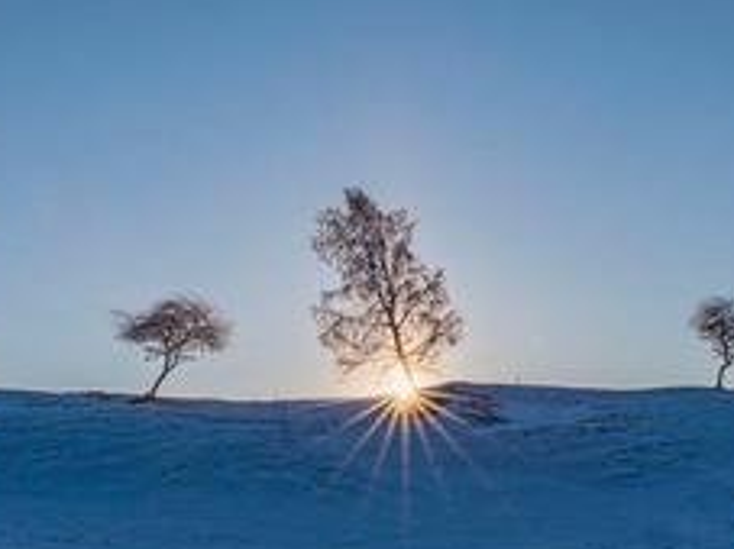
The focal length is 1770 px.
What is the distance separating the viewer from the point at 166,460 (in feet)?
125

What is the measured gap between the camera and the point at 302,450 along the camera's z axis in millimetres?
39167

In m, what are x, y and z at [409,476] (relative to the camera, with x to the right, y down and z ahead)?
(0.87, 4.18, 36.61)

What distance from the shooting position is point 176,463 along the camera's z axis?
3759 centimetres

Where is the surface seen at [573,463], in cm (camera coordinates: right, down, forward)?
(451, 412, 3837)

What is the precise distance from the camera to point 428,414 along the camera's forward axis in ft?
151

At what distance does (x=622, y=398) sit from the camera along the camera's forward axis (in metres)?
50.8

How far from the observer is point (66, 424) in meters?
42.3

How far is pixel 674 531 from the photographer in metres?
30.1

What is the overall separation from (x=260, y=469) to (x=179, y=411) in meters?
11.7

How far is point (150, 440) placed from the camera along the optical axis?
40.4m

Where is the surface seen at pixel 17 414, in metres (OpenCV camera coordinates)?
(-8.59, 3.48, 44.24)

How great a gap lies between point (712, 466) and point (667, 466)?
0.97m

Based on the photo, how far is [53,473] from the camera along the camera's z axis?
36732 mm
